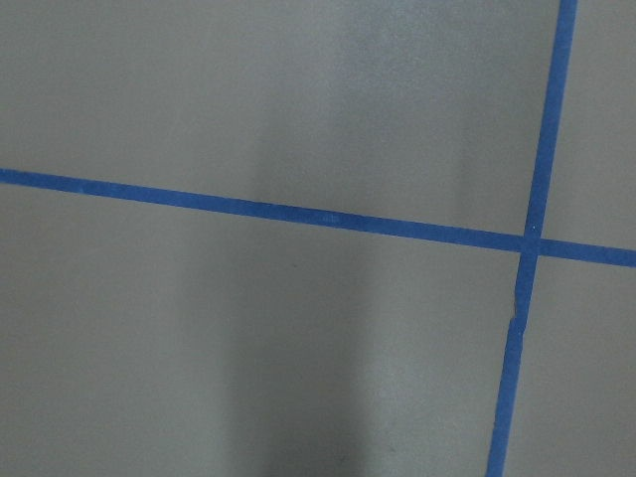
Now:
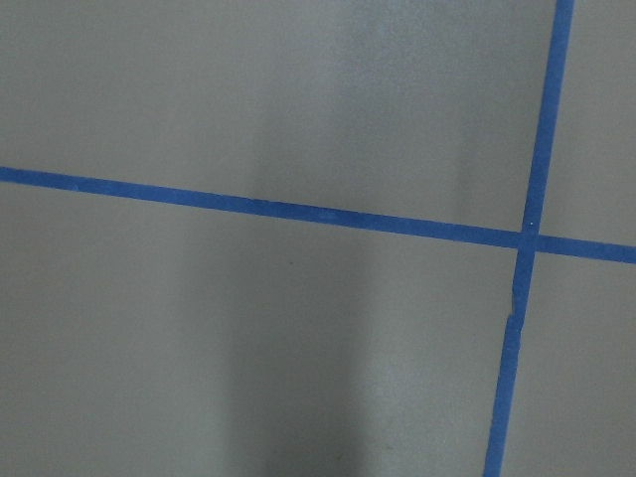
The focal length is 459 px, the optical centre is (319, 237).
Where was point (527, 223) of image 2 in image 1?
[529, 226]
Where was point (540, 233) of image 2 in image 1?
[542, 236]
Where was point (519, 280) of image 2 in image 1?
[521, 284]
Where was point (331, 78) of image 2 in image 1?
[335, 82]
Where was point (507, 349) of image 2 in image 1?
[509, 352]
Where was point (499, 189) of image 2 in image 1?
[501, 193]
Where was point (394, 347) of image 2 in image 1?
[396, 349]
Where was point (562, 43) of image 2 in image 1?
[565, 48]
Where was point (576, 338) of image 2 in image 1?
[578, 341]
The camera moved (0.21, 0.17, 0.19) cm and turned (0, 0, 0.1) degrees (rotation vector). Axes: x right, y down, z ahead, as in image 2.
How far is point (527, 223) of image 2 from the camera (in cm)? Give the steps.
Same point in image 1: (529, 226)
Lens distortion: small
Without the rotation = (529, 226) rotated by (0, 0, -0.1) degrees = (529, 226)
Shift in y = 226 − 223 = 3 px, too small to triangulate
Depth ≈ 27.5 cm
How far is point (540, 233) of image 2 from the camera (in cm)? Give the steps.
Same point in image 1: (542, 236)
Lens distortion: small
Without the rotation = (542, 236) rotated by (0, 0, -0.1) degrees = (542, 236)
Shift in y = 236 − 233 = 3 px, too small to triangulate
Depth ≈ 27.5 cm
